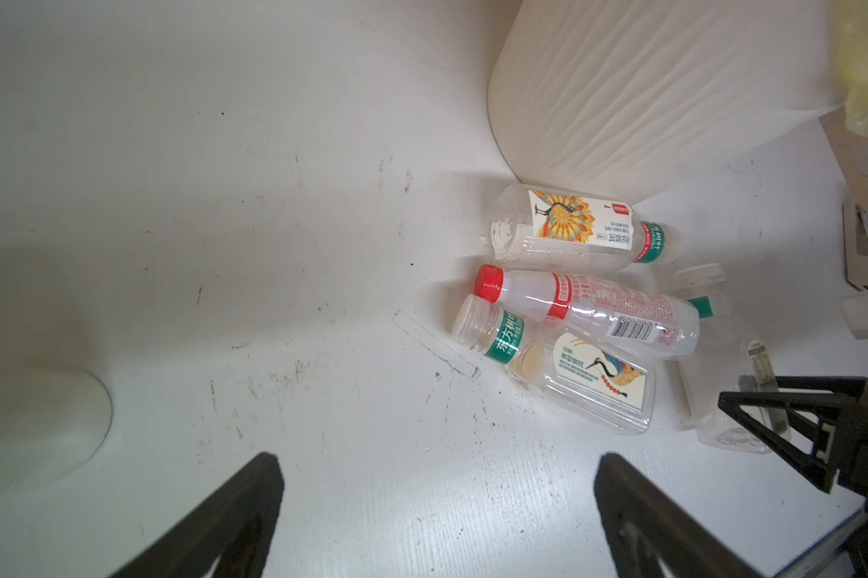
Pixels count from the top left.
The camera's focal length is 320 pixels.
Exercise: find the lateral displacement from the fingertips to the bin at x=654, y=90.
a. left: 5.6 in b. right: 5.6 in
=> b
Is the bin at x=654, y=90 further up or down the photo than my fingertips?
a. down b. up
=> b
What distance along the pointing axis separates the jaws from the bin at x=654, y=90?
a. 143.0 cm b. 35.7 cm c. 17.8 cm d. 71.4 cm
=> c
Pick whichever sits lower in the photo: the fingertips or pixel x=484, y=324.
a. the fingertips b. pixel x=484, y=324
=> a
